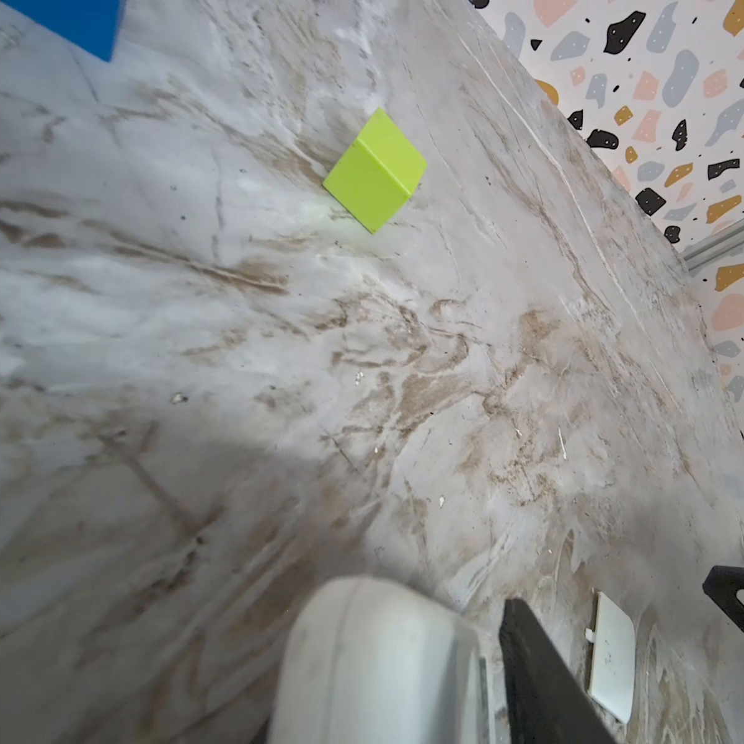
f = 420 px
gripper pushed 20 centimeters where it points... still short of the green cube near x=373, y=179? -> No.
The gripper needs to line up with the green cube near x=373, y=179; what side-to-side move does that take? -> Left 2 centimeters.
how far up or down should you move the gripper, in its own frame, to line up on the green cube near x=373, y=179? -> Up 8 centimeters.
